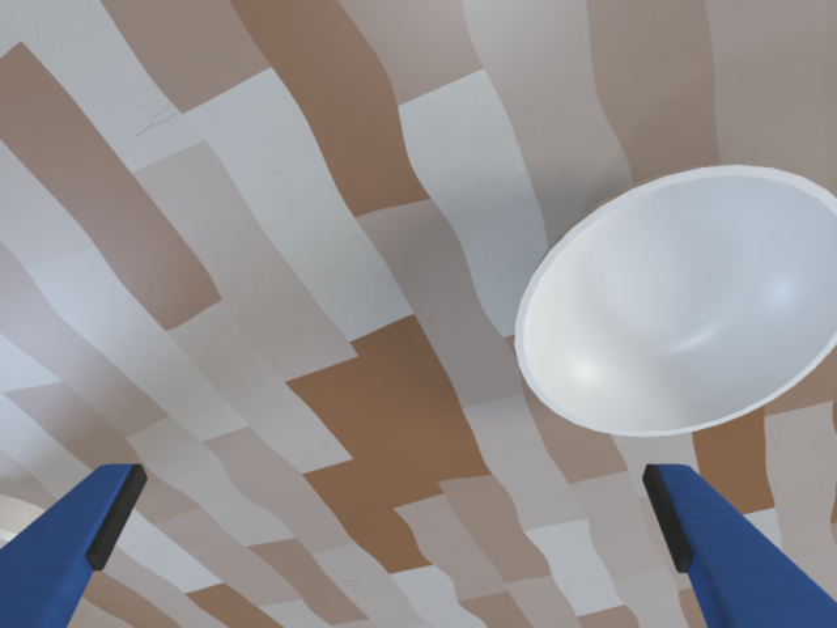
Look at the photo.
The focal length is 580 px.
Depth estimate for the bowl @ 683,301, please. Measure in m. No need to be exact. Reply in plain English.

Seen from the camera, the bowl @ 683,301 lies at a depth of 0.22 m.

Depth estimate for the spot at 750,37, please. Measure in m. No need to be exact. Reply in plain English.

Seen from the camera, the spot at 750,37 lies at a depth of 0.17 m.

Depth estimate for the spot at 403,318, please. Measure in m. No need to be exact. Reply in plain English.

Seen from the camera, the spot at 403,318 lies at a depth of 0.23 m.

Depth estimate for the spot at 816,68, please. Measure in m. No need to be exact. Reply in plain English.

Seen from the camera, the spot at 816,68 lies at a depth of 0.17 m.

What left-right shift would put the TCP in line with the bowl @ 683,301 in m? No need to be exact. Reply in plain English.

With respect to the gripper tips, the lateral displacement of the bowl @ 683,301 is 0.10 m right.

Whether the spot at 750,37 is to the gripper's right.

Yes.

